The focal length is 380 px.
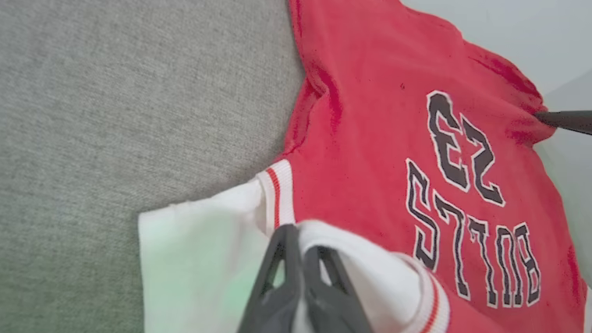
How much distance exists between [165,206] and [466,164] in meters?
0.231

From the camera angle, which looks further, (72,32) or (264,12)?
(264,12)

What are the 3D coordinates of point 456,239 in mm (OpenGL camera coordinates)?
(102, -47, -241)

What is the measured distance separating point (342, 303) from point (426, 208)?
175 mm

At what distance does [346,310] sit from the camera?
71mm

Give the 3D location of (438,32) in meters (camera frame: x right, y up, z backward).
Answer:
(0.130, 0.122, -0.350)

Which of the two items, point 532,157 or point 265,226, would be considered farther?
point 532,157

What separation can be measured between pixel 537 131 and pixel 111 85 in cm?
39.0

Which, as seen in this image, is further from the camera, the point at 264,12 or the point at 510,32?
the point at 510,32

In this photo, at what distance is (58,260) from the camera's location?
11.9 cm

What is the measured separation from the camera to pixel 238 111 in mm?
179

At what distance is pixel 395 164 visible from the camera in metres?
0.230

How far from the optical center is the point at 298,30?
9.00 inches

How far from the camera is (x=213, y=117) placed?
6.67 inches

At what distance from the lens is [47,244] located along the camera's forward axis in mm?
118

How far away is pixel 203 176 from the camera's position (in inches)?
6.17

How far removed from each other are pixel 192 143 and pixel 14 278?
0.075 meters

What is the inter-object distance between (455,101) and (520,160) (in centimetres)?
10.3

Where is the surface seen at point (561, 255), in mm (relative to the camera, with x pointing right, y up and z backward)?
(238, -80, -333)

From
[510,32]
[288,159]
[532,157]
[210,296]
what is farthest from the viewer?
[510,32]

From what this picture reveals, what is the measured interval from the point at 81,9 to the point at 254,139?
0.286ft

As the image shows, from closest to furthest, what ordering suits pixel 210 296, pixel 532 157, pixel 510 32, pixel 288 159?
pixel 210 296 → pixel 288 159 → pixel 532 157 → pixel 510 32

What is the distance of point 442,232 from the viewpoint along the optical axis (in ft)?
0.766
